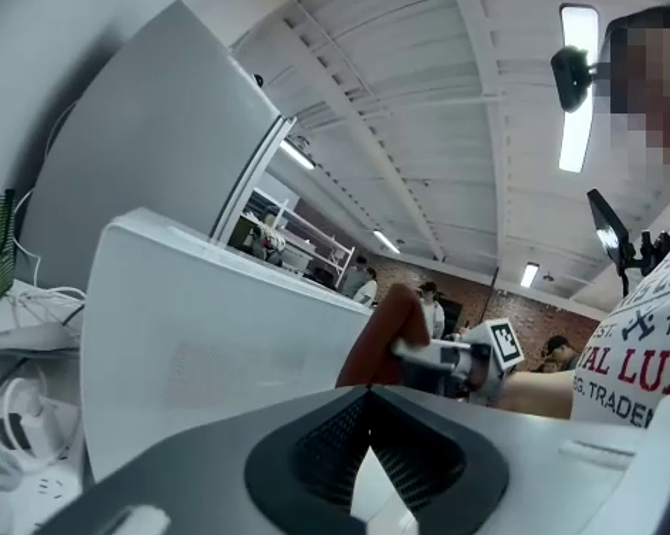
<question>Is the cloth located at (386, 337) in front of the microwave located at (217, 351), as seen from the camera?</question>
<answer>No.</answer>
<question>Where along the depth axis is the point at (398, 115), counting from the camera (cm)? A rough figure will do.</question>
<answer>204 cm.</answer>
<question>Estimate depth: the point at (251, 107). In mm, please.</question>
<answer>603 mm.</answer>
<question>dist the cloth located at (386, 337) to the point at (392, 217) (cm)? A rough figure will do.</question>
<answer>464 cm.</answer>
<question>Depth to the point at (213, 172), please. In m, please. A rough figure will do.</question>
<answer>0.59 m.</answer>
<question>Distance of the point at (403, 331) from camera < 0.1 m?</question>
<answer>No.</answer>
